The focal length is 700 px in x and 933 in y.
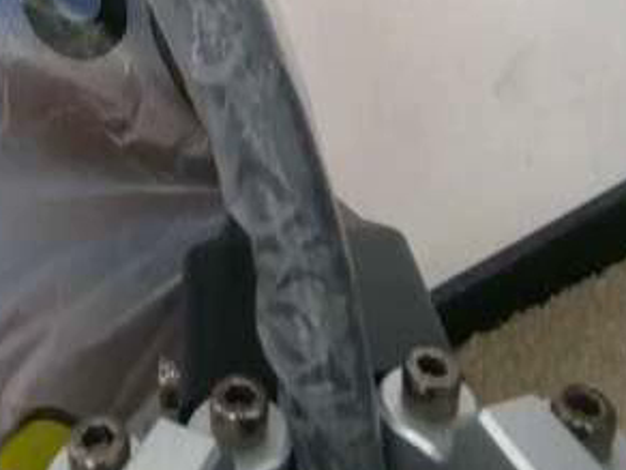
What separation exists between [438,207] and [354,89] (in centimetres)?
9.8

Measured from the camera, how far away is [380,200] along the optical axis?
479 mm

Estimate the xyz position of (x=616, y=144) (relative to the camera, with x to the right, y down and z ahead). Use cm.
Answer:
(20.4, -4.7, 51.3)

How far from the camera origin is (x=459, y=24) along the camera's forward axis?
0.438 metres

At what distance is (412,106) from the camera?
0.453m

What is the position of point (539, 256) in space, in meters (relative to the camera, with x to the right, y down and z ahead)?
(0.159, 0.011, 0.533)

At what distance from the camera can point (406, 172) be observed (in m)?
0.474

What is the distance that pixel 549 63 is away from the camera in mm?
467

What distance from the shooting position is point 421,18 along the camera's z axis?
0.428 meters

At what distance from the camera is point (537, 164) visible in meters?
0.501

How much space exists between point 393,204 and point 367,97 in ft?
0.220

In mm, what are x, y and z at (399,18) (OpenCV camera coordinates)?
(50, -96, 424)

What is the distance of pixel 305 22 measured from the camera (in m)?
0.408

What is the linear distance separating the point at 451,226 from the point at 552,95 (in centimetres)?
9.0

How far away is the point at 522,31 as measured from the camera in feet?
1.484
